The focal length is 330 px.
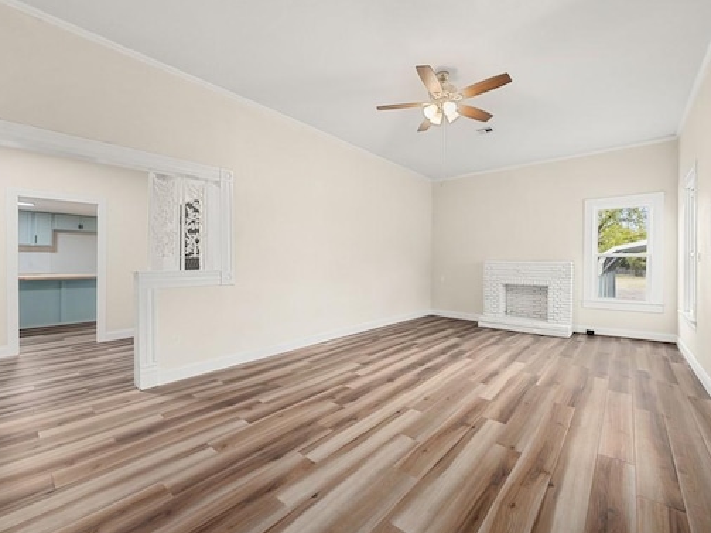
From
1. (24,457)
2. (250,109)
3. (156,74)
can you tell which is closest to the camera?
(24,457)

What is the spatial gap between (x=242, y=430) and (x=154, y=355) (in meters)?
1.39

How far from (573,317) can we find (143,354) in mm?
5754

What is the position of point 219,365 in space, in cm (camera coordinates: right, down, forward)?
(-138, 102, 351)

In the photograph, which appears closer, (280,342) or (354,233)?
(280,342)

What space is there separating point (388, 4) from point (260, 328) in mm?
3278

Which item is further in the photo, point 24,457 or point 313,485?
point 24,457

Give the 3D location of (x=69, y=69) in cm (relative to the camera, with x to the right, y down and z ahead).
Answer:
(-217, -150, 262)

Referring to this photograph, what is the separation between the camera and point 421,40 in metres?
2.52

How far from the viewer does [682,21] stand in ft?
7.26

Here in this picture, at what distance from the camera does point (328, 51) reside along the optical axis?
108 inches

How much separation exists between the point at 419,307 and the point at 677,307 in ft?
12.6

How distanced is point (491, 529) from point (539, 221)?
203 inches

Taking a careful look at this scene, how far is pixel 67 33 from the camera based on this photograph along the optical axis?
8.52 feet

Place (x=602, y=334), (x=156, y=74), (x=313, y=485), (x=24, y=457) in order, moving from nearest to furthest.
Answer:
(x=313, y=485) → (x=24, y=457) → (x=156, y=74) → (x=602, y=334)

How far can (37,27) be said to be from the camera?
2485mm

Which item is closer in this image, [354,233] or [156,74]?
[156,74]

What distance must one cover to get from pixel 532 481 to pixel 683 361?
11.0 feet

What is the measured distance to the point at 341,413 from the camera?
247 centimetres

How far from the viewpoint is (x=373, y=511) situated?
151cm

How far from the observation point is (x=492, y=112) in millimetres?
3702

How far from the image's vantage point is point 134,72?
2932 millimetres

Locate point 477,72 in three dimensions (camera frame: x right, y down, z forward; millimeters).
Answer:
(1116, -1763, 2927)
